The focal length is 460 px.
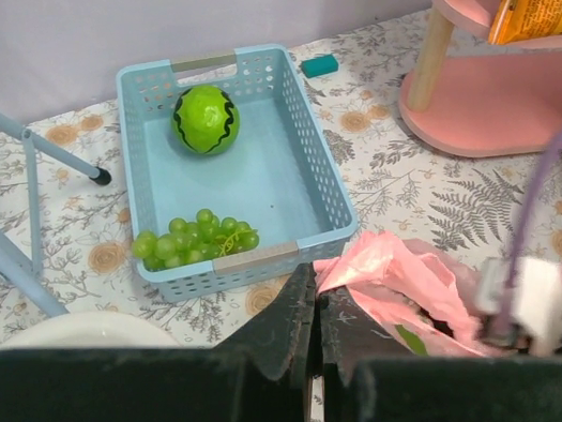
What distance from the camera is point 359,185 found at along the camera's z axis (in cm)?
57.1

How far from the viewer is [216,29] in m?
0.651

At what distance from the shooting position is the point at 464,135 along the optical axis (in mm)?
580

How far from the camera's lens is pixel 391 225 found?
53.8 cm

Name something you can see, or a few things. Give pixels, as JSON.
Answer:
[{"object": "green scrap", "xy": [415, 341]}]

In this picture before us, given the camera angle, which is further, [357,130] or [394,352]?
[357,130]

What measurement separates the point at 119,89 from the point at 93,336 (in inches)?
12.73

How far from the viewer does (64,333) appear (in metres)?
0.329

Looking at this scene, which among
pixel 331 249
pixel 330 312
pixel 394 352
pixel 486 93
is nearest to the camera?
pixel 394 352

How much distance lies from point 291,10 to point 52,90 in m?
0.344

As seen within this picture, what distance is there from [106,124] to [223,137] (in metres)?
0.183

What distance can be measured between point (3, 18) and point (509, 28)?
530 mm

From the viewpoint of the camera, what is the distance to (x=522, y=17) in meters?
0.410

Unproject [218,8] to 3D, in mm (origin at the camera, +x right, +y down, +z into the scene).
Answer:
(-82, -272, 629)

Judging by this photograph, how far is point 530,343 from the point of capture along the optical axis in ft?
0.873

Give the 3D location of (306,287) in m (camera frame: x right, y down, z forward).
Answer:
(0.007, 0.020, 0.120)

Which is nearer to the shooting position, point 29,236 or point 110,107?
point 29,236

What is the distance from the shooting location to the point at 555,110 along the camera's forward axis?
23.74 inches
